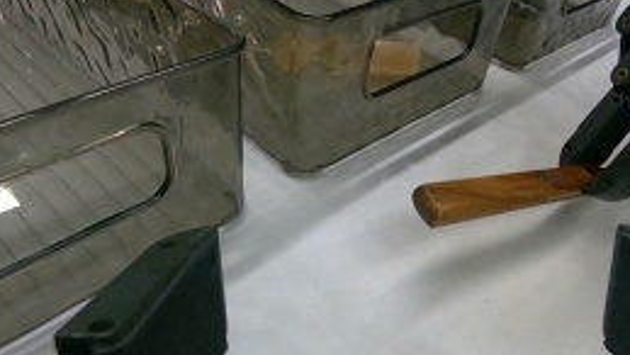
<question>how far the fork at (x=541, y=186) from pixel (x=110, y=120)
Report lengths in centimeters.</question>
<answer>approx 15.7 centimeters</answer>
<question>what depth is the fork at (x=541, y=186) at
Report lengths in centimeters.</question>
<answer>Maybe 20.6 centimeters.</answer>
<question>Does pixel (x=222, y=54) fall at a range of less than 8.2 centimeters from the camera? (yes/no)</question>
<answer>No</answer>
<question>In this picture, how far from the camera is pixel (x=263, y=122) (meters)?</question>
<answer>Close to 0.245 meters.</answer>
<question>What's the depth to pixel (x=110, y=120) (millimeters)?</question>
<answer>Roughly 155 millimeters from the viewpoint.</answer>
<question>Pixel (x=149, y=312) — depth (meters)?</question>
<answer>0.072 meters or so.</answer>
